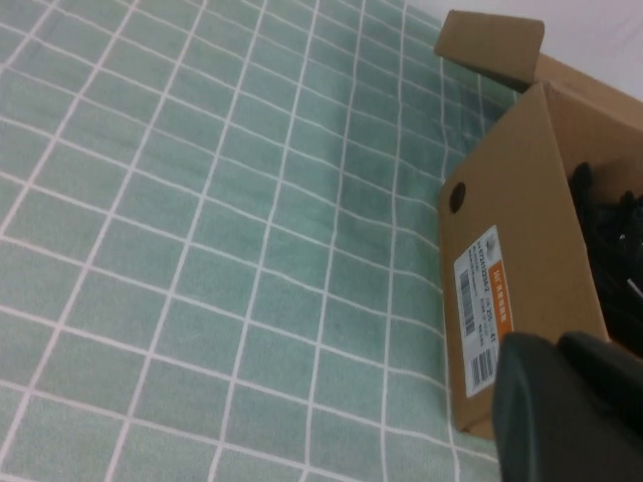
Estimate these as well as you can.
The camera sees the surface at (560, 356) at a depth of 3.9 in.
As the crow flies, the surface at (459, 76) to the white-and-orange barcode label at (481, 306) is 12.5 in.
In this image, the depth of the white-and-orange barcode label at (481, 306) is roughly 15.4 in.
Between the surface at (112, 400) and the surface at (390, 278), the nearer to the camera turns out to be the surface at (112, 400).
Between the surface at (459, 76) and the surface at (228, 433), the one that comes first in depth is the surface at (228, 433).
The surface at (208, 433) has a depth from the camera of 12.4 in.
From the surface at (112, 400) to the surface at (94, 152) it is 6.4 in.
